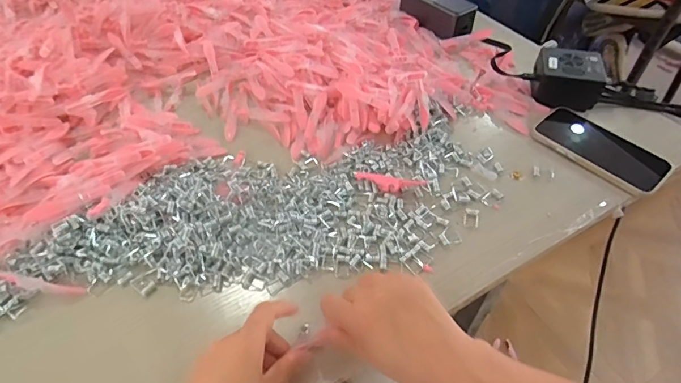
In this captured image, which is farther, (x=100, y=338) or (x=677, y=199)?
(x=677, y=199)

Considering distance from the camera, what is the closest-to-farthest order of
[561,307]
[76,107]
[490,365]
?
[490,365] < [76,107] < [561,307]

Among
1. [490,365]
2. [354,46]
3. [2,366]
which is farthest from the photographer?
[354,46]

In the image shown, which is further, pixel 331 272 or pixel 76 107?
pixel 76 107

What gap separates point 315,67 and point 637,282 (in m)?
1.124

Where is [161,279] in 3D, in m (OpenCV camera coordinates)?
(-0.170, 0.083, 0.404)

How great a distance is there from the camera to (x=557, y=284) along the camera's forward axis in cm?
117.9

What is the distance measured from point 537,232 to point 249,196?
306 mm

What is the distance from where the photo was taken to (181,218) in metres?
0.430

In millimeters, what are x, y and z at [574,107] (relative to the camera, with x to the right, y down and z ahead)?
(299, -107, 542)

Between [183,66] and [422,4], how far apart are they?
382 mm

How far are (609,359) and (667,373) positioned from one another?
142 mm

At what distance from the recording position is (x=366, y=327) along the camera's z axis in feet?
1.027

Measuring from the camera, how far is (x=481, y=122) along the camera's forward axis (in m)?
0.541

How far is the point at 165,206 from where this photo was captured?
0.437m

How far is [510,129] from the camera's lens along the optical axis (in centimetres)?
53.4

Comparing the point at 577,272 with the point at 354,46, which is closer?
the point at 354,46

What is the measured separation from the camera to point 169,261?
1.342 feet

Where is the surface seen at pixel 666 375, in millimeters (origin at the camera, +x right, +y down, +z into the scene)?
(815, 461, 1060)

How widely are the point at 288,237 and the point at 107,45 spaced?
16.72 inches

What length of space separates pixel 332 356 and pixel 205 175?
250 millimetres

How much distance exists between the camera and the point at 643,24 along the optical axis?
50.53 inches

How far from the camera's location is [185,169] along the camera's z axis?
489 millimetres
